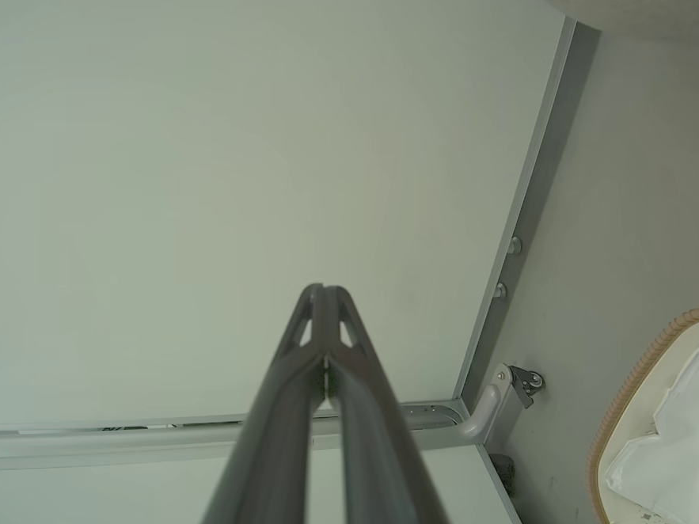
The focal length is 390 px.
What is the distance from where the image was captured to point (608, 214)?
2.028 feet

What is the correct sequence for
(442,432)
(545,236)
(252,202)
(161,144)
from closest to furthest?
(161,144), (252,202), (545,236), (442,432)

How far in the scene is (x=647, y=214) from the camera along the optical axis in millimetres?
554

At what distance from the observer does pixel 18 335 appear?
0.661 meters

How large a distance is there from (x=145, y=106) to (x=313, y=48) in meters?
0.256

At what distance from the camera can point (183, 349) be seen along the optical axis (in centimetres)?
75.2

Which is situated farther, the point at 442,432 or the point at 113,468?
the point at 442,432

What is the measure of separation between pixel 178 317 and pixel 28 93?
1.407ft

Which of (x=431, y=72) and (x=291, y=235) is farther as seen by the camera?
(x=291, y=235)

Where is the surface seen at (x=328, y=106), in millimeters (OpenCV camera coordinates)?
(-32, -236, 587)

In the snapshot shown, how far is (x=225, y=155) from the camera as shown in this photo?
0.591m

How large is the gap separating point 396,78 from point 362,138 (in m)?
0.099

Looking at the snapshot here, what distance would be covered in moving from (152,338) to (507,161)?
2.387 feet

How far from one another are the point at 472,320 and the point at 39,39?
2.906 ft

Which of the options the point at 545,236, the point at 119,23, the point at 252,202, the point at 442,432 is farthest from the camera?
the point at 442,432

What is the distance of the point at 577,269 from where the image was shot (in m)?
0.682

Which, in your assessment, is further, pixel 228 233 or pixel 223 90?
pixel 228 233

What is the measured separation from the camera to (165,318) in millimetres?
708

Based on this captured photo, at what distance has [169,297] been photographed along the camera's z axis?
68.8 centimetres

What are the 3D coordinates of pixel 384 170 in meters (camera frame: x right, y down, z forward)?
(0.057, -0.152, 0.653)

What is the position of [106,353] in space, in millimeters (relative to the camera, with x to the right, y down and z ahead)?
(-480, 182, 717)

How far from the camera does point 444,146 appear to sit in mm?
650

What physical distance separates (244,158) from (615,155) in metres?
0.559
